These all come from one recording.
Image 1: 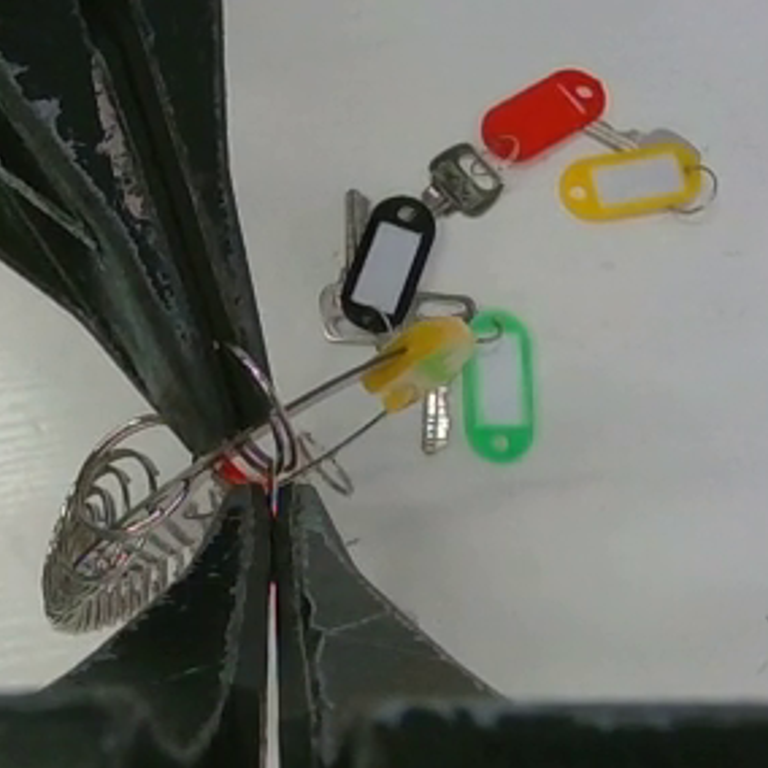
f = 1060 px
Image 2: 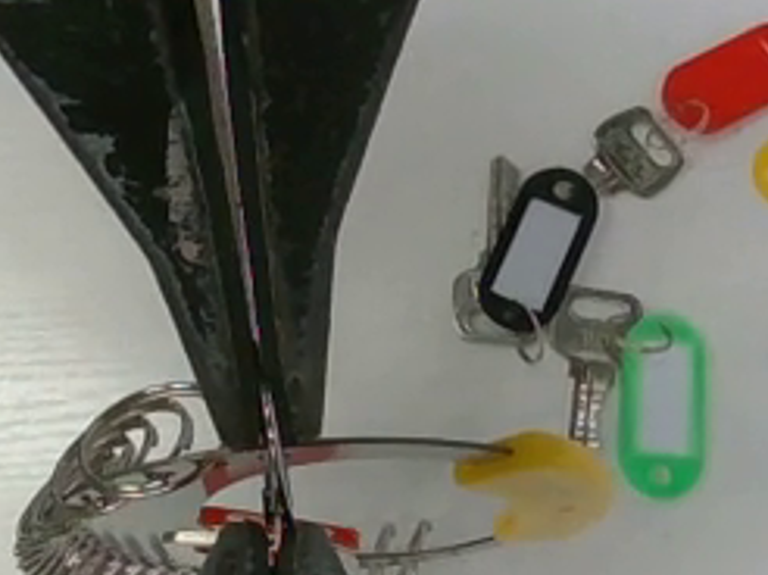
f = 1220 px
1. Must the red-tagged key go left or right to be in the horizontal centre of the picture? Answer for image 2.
left
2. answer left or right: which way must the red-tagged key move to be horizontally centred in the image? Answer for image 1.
left
